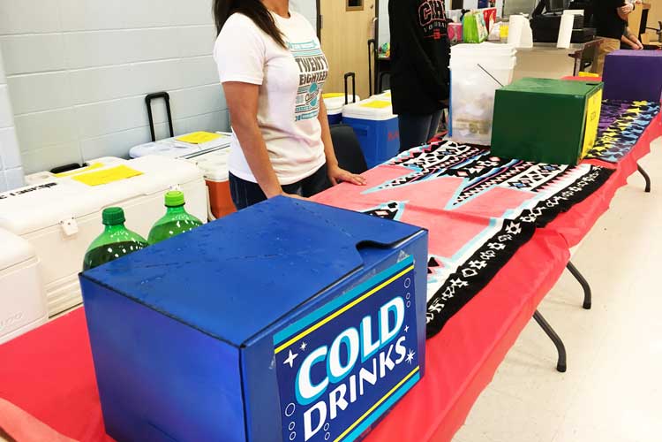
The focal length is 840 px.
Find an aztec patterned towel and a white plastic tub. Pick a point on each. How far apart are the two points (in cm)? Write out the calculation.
Aztec patterned towel: at (468, 210), depth ≈ 256.2 cm
White plastic tub: at (476, 95), depth ≈ 311.3 cm
Gap across the image ≈ 44.9 cm
Depth gap = 311.3 - 256.2 = 55.1 cm
Distance = √(gap across the image² + depth gap²) = √(44.9² + 55.1²) = 71.1 cm
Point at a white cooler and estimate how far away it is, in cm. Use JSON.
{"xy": [179, 147], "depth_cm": 428.0}
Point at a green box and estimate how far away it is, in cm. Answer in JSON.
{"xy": [546, 120], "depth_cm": 286.5}
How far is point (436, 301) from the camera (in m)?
2.16
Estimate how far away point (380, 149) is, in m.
5.04
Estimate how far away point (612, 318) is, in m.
3.40
